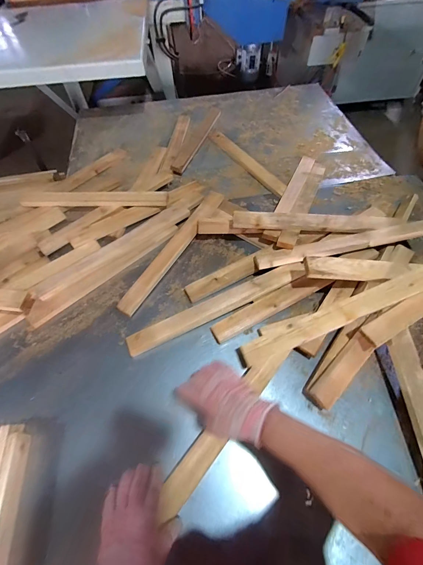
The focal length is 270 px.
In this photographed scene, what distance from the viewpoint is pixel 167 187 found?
1024 mm

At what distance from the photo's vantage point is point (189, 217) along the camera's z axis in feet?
2.91

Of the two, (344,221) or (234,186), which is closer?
(344,221)

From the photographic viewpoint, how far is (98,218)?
88.6 centimetres

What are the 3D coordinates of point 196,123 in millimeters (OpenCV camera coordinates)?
(-69, -760, 1284)

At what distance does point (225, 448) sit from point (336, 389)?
0.27 meters

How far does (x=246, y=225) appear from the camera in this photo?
783 mm

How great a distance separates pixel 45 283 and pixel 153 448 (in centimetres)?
52.6

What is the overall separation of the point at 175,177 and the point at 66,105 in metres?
1.44

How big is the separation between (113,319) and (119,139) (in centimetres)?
91.6

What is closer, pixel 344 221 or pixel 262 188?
pixel 344 221

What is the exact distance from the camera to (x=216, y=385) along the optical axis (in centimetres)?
46.8

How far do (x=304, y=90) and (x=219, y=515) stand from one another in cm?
192.6

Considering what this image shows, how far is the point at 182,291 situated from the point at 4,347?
48.0cm

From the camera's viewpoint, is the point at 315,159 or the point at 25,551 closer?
the point at 25,551

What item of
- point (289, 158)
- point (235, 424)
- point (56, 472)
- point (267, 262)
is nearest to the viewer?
point (235, 424)

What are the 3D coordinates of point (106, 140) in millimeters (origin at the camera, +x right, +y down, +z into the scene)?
(-475, -640, 1213)

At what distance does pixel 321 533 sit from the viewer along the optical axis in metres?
0.49

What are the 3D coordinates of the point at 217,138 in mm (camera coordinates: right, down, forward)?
(29, -641, 1197)

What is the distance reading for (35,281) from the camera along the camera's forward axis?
30.15 inches

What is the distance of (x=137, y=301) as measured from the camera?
0.74 meters

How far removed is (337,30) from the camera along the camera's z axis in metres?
1.78

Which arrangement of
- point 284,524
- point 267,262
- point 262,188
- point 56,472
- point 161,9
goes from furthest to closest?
point 161,9 > point 262,188 > point 267,262 > point 56,472 > point 284,524
